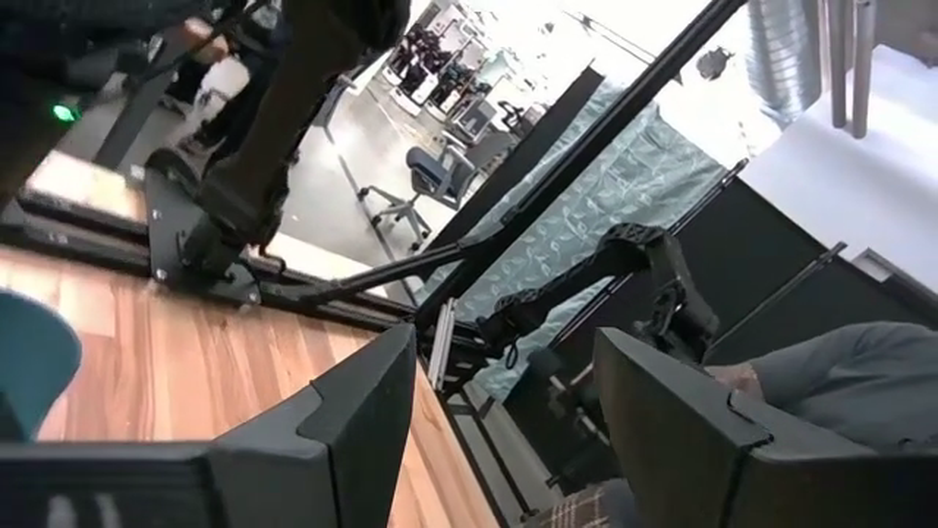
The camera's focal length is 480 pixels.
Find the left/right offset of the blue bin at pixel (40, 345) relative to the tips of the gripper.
left 27.0 centimetres
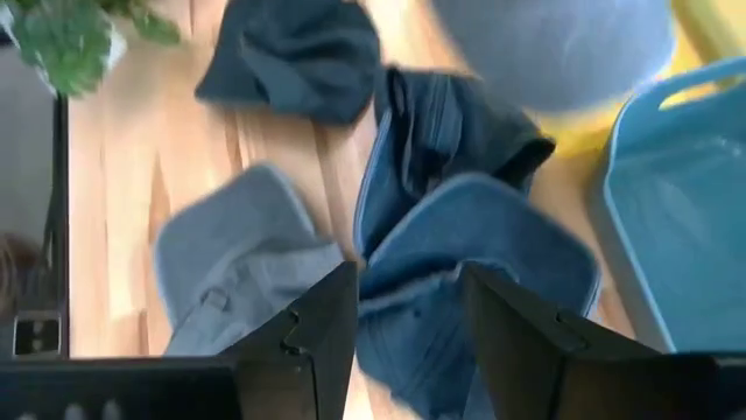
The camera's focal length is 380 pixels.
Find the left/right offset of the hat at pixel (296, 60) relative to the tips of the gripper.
left 10.8 centimetres
